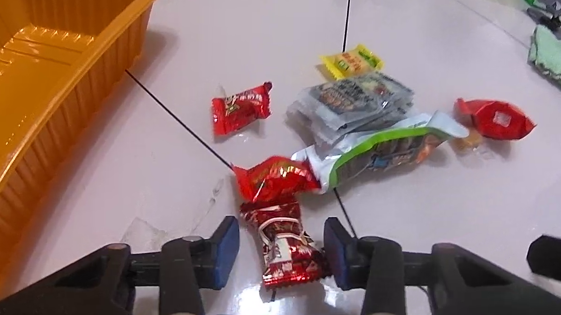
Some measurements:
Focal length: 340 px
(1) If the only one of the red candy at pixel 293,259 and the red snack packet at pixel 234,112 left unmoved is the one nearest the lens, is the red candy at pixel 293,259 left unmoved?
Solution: yes
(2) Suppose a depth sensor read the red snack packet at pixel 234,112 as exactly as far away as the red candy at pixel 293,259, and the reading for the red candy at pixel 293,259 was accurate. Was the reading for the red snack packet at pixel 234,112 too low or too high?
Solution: too low
